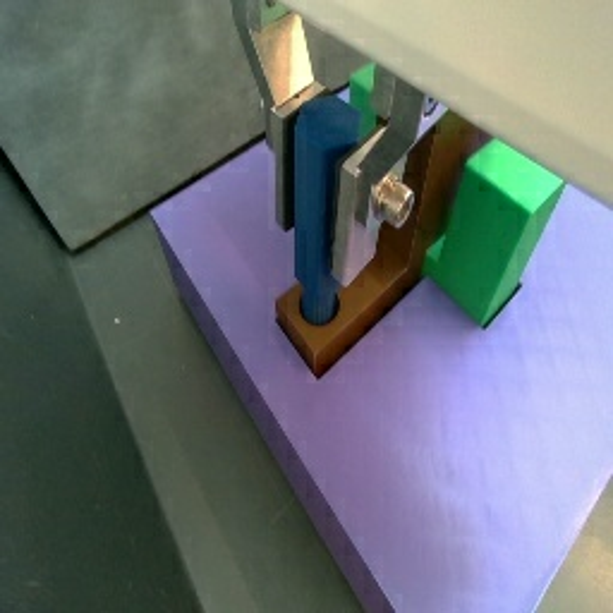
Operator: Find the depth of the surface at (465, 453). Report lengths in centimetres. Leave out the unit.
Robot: 15.1
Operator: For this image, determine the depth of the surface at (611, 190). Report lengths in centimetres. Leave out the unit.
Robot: 5.8
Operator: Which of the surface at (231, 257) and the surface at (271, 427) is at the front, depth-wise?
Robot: surface at (271, 427)
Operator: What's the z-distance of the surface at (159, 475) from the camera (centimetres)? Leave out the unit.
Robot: 20.6
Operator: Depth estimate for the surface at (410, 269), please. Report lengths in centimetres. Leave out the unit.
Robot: 18.4
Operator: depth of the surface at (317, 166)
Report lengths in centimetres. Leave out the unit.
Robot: 12.0
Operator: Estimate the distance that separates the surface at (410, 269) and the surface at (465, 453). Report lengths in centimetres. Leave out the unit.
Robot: 6.9
